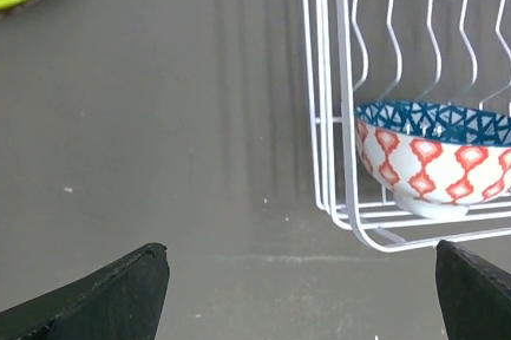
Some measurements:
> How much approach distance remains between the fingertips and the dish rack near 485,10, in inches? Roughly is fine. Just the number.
11
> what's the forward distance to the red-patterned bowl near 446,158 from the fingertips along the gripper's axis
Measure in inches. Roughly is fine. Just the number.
3
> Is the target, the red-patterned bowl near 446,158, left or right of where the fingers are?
right
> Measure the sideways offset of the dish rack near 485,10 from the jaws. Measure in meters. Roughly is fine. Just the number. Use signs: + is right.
+0.16
